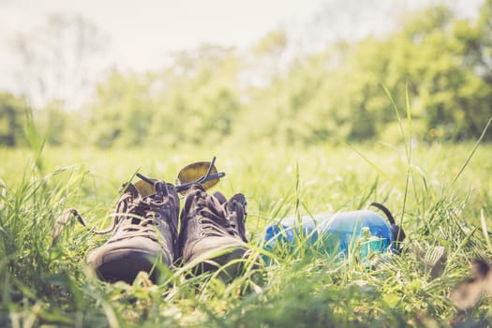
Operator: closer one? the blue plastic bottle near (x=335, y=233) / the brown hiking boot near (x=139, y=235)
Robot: the brown hiking boot
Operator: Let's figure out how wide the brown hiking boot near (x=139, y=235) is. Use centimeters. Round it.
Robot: ~10 cm
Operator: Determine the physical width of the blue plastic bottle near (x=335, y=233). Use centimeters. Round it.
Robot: ~6 cm
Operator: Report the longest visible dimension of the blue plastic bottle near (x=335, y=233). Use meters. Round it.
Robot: ~0.20 m
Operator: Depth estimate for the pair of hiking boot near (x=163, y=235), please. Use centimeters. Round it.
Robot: ~67 cm
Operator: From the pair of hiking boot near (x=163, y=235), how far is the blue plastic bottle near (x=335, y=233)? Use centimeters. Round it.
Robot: ~27 cm
